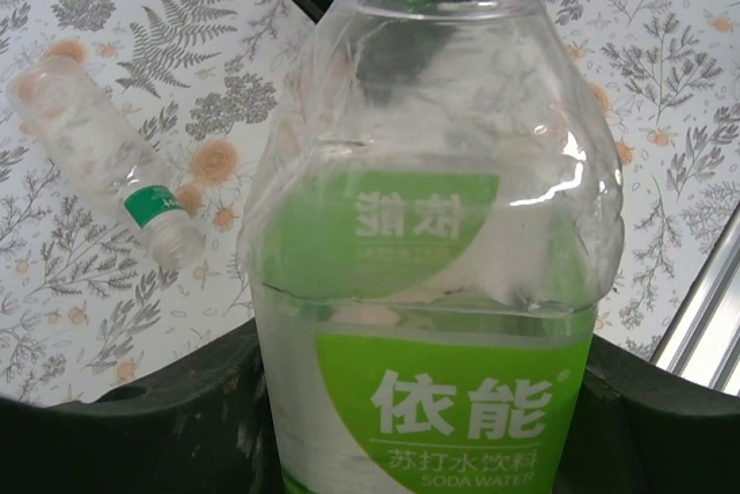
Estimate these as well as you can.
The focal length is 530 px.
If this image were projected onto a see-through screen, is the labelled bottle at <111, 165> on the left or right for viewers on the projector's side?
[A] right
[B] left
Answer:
B
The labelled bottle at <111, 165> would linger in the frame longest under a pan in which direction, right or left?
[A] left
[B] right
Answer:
A
